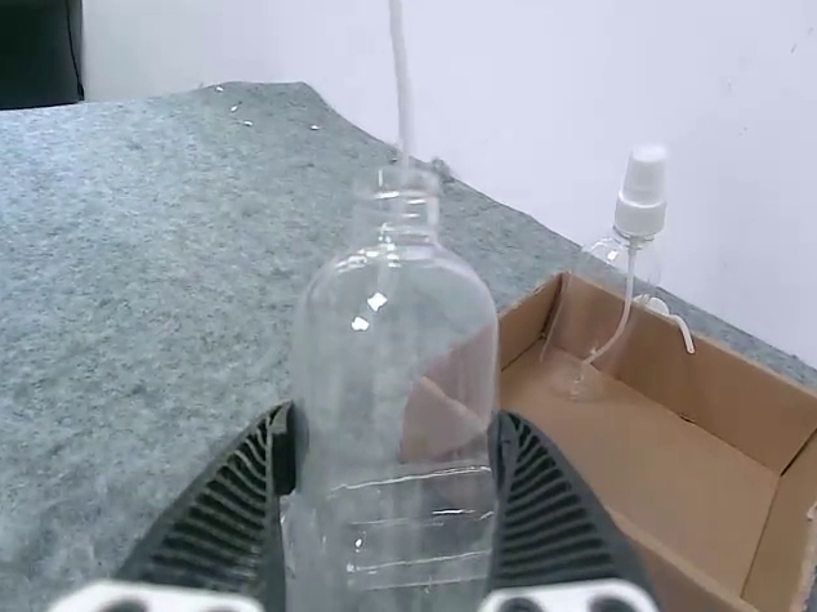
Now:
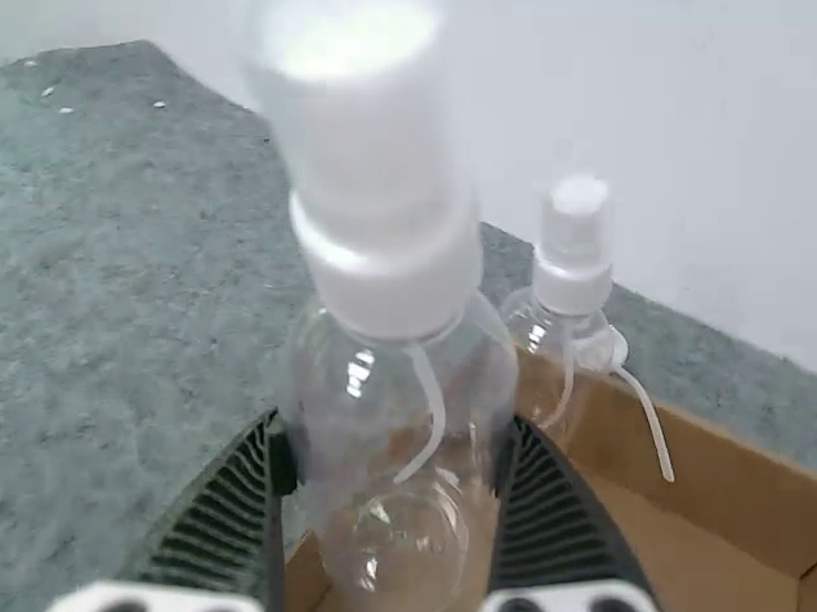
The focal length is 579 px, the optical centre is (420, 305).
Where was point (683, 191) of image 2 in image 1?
[721, 215]
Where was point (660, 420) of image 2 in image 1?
[694, 343]
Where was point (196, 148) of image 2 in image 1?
[344, 159]
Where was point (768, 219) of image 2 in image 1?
[785, 239]
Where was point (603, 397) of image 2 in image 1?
[650, 325]
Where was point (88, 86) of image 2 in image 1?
[262, 109]
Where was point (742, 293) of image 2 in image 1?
[764, 299]
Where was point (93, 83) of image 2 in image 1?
[265, 107]
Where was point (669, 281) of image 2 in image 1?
[706, 288]
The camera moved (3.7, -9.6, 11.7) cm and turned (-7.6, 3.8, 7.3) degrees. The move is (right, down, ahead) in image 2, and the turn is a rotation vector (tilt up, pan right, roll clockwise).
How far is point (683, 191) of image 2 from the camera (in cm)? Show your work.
Match in image 1: (721, 215)
Lens distortion: small
With the camera's turn undone = (721, 215) rotated by (7.6, -3.8, -7.3) degrees = (664, 103)
Shift in y = 103 − 191 = -88 px
Pixels from centre = 103 − 305 = -202 px
Depth = (focal length × move down − pixels from centre × move ahead) ÷ shift = (579 × (-9.6) − (-202) × 11.7) ÷ (-88) = (-5558.4 − (-2363.4)) ÷ (-88) = -3195 ÷ (-88) = 36.3 cm
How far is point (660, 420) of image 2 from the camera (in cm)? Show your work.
Match in image 1: (694, 343)
Lens distortion: small
With the camera's turn undone = (694, 343) rotated by (7.6, -3.8, -7.3) degrees = (647, 234)
Shift in y = 234 − 420 = -186 px
Pixels from centre = 234 − 305 = -71 px
Depth = (focal length × move down − pixels from centre × move ahead) ÷ shift = (579 × (-9.6) − (-71) × 11.7) ÷ (-186) = (-5558.4 − (-830.7)) ÷ (-186) = -4727.7 ÷ (-186) = 25.4 cm
